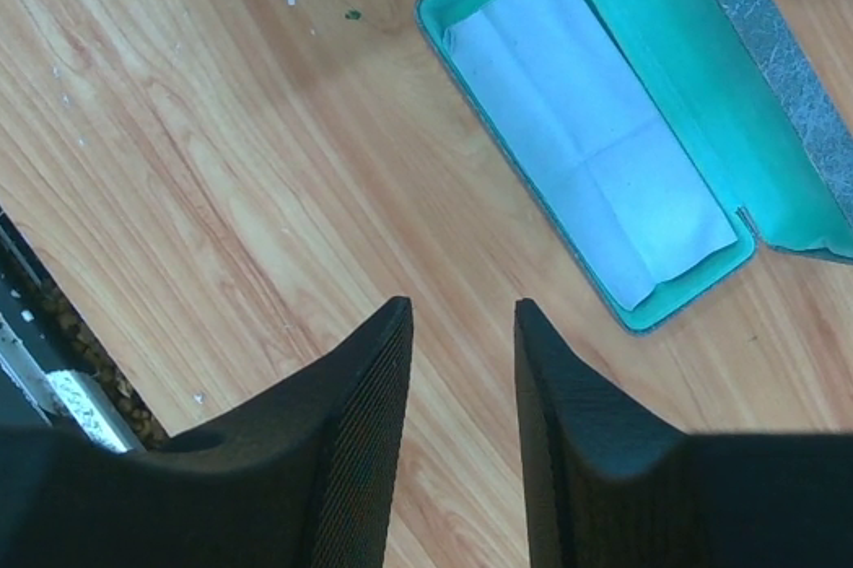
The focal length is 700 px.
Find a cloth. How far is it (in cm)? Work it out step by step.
Pixel: (559, 95)
Endpoints: (528, 177), (648, 96)
Apparent size = √((648 - 528)² + (177 - 96)²) = 145 px
Physical size ≈ 5.7 cm
Depth = focal length × physical size / apparent size = 700 × 5.7 / 145 = 27.5 cm
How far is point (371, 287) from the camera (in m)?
0.287
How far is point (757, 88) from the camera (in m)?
0.219
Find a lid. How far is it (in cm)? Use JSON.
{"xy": [741, 100], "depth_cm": 23.6}
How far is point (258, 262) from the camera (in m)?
0.281
